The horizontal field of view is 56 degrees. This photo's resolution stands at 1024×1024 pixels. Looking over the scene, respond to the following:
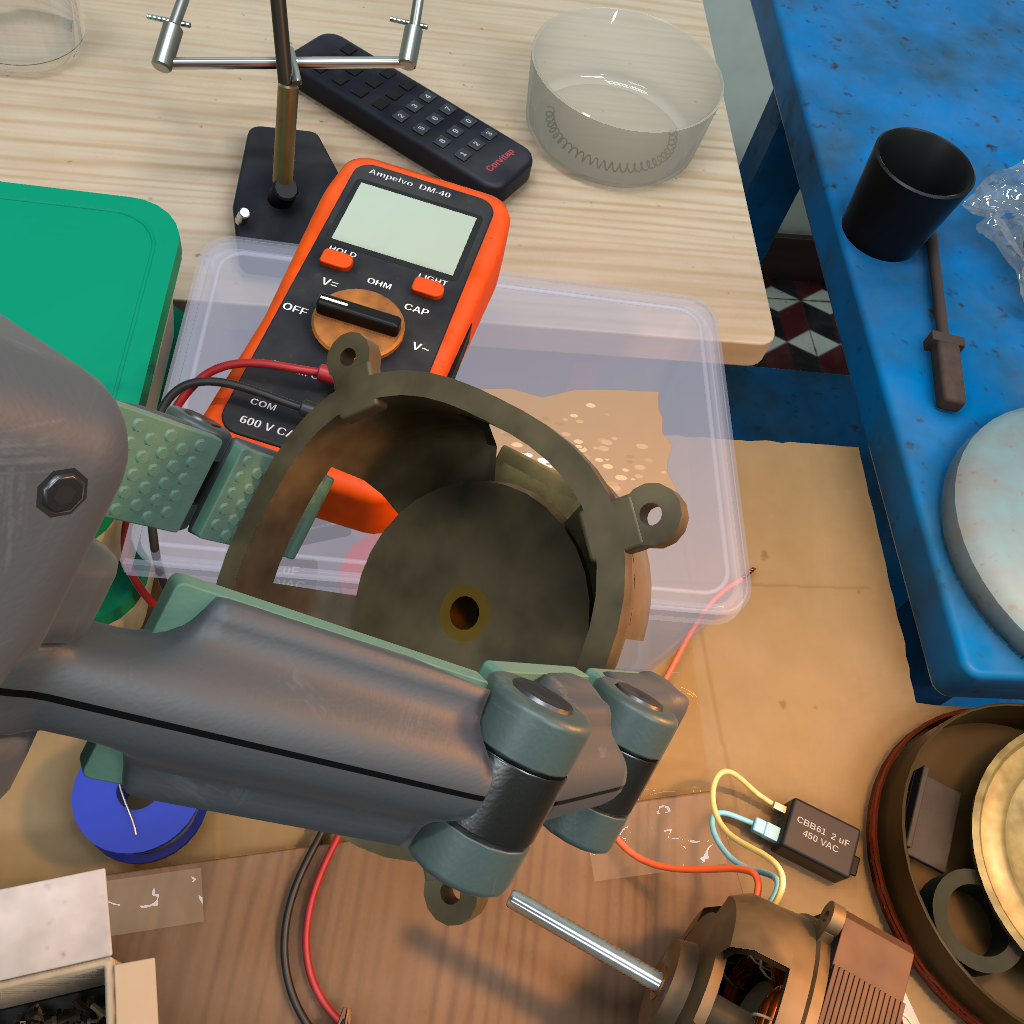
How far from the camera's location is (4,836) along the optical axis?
421 millimetres

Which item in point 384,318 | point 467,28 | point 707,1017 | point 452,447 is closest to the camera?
point 452,447

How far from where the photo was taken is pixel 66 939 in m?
0.338

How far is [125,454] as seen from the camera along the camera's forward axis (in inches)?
3.23

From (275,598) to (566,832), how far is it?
4.44 inches

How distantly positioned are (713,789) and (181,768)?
37.7 centimetres

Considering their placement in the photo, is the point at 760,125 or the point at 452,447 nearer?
the point at 452,447

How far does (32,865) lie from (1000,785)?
45.9cm

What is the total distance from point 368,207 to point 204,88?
0.238 metres

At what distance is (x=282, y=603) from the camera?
24.3 centimetres

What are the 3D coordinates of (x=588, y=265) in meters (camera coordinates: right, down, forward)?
(0.046, -0.148, 0.574)

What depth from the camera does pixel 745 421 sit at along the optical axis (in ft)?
3.726

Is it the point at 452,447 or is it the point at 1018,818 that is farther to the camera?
the point at 1018,818

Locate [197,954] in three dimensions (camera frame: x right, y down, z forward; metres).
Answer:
(-0.133, 0.186, 0.402)

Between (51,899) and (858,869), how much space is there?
0.364 metres

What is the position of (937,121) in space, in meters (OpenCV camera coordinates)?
(0.332, -0.305, 0.744)

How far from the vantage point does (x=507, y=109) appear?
25.08 inches

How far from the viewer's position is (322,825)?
0.117 meters

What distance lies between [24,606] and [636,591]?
13.7cm

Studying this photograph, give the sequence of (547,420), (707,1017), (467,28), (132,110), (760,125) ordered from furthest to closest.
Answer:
1. (760,125)
2. (467,28)
3. (132,110)
4. (547,420)
5. (707,1017)

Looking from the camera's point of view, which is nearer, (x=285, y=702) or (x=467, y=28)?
(x=285, y=702)

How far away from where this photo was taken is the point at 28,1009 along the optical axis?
36.7 cm

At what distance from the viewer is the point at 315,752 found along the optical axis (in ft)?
0.347
